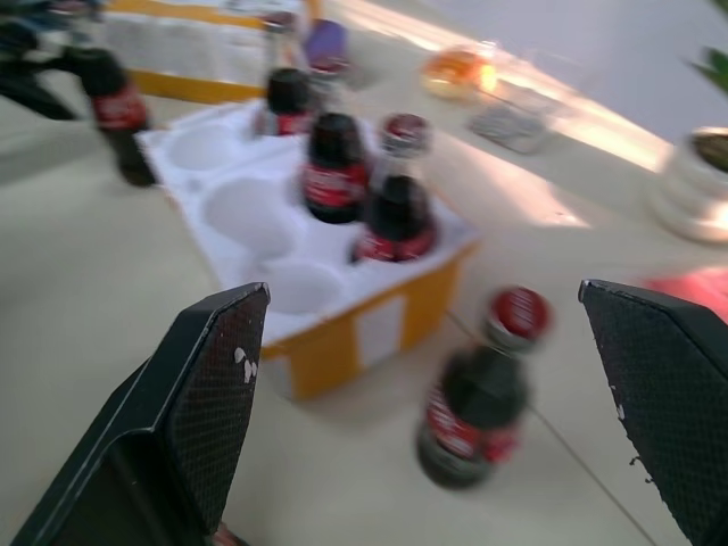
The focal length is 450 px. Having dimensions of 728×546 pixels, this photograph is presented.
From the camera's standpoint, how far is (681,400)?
70 mm

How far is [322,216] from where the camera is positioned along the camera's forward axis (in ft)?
1.156

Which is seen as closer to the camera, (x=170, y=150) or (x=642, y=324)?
(x=642, y=324)

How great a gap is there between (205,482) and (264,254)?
25.2 cm

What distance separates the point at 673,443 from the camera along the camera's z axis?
0.236 ft

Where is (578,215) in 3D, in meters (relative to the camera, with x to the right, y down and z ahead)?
(0.226, -0.059, 0.461)

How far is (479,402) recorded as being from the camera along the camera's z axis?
219 millimetres

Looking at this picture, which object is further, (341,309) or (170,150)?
(170,150)

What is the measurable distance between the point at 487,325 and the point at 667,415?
0.129 meters

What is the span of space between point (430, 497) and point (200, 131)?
1.115ft

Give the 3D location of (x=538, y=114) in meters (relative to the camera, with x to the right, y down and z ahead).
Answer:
(0.227, -0.200, 0.565)

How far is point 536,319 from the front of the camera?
18.6 centimetres

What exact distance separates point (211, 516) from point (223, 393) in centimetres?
1.9

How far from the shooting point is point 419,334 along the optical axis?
345mm

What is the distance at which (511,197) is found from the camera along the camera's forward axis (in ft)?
1.569

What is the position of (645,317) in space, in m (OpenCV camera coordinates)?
(0.051, 0.008, 0.079)

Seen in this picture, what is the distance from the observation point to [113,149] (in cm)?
44.4

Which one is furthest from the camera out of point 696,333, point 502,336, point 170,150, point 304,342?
point 170,150

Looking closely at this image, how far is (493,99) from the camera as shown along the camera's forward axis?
58.2 cm

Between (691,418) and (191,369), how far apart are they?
2.95 inches

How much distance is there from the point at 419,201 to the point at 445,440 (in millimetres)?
138

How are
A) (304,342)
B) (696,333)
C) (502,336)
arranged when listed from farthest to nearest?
(304,342) > (502,336) > (696,333)

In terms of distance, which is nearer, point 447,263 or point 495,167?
point 447,263
